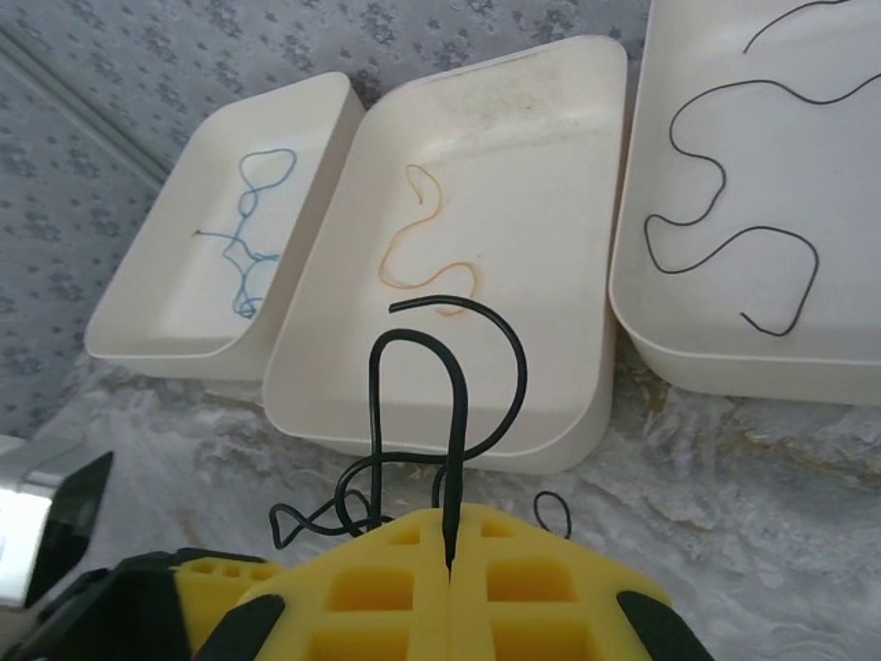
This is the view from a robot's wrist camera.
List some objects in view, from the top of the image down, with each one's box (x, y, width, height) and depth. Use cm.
1. white plastic tray: [610, 0, 271, 403]; 38.0 cm
2. white plastic tray: [264, 37, 362, 435]; 52.0 cm
3. white plastic tray: [85, 73, 278, 307]; 64.0 cm
4. blue string: [195, 147, 102, 172]; 59.2 cm

